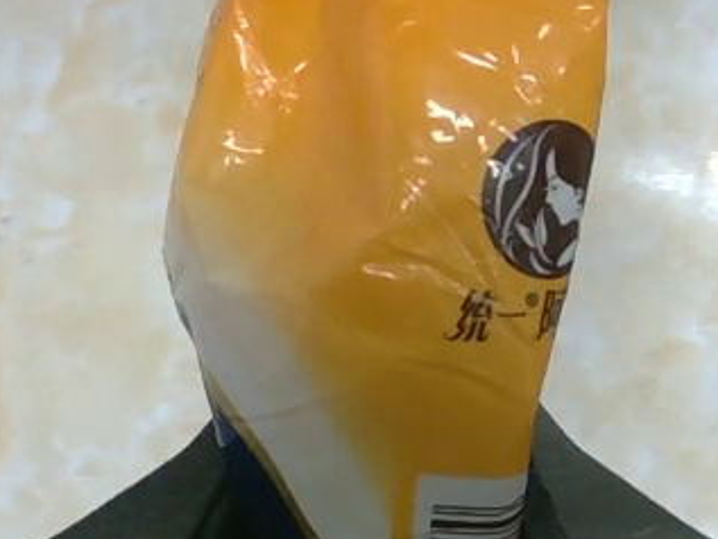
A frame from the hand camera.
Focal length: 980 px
Question: please estimate depth for the spot at pixel 671,80
Use millimetres.
Answer: 310

Question: checking depth order, the spot at pixel 109,537 or the spot at pixel 107,107 nearer the camera?
Answer: spot at pixel 109,537

Question: distance camera the spot at pixel 546,186
Use millimetres.
Answer: 80

Question: What's the camera's distance to the spot at pixel 481,465 in millimetres?
Answer: 85

Question: In this picture, how far from the camera is the spot at pixel 481,485 in millimetres?
Answer: 86

Question: camera to the spot at pixel 132,259 distance pls
Use millimetres.
Answer: 345

